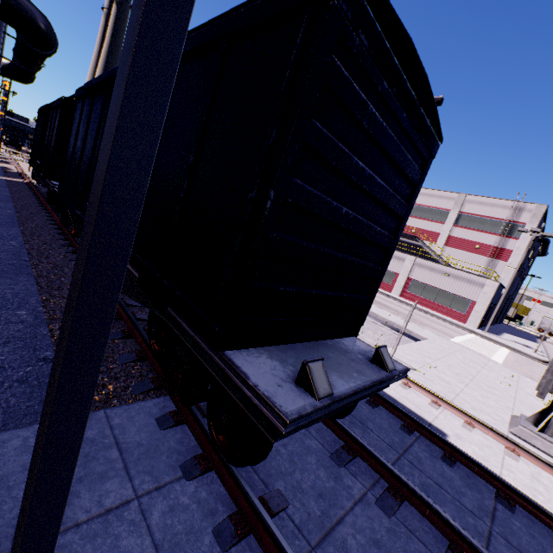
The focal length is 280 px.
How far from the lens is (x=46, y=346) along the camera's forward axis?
439 cm

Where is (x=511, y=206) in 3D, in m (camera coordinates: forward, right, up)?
(32.81, 27.84, 8.36)

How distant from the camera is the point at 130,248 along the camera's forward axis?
1340 millimetres

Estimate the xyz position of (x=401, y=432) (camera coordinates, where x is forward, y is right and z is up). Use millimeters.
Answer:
(5184, 2341, -2924)

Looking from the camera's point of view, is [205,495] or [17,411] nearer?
[205,495]

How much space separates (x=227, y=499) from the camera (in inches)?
113

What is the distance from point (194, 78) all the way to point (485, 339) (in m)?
28.8

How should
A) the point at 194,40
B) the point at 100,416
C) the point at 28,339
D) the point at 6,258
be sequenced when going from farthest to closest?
the point at 6,258
the point at 28,339
the point at 194,40
the point at 100,416

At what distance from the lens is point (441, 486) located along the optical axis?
415 centimetres

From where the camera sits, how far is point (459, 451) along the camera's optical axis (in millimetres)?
4867

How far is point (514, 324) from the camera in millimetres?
65000

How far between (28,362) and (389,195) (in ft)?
18.4

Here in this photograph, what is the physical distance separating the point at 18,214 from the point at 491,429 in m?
17.0

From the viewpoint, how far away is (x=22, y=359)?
3951 mm

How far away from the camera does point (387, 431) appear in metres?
5.05

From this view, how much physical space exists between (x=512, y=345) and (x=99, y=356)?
105 feet

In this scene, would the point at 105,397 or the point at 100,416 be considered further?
the point at 105,397

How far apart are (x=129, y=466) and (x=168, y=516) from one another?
669 millimetres

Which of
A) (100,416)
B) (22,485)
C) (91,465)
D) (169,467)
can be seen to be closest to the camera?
(22,485)

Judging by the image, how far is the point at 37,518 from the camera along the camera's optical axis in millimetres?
1515

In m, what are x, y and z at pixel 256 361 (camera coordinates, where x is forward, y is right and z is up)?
(2.79, -0.20, -0.86)

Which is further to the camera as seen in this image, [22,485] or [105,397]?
[105,397]

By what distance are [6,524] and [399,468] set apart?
4.59 metres
